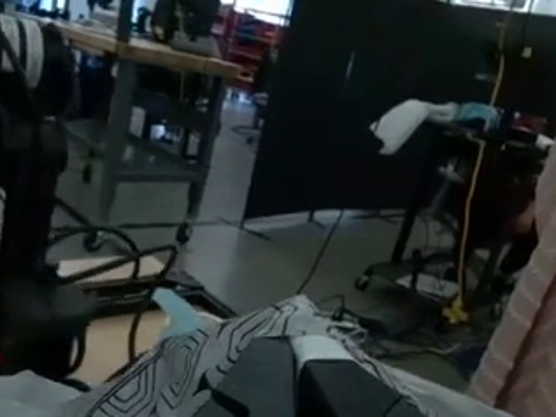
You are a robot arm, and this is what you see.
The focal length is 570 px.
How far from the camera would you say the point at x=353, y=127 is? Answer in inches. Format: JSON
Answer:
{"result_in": 149.3}
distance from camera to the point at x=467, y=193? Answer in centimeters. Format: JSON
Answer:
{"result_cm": 284.9}
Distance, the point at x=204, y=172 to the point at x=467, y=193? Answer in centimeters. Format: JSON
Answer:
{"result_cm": 138.8}
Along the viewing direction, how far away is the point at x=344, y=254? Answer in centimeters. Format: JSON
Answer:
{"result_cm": 352.4}
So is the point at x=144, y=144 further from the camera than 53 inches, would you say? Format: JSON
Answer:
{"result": true}
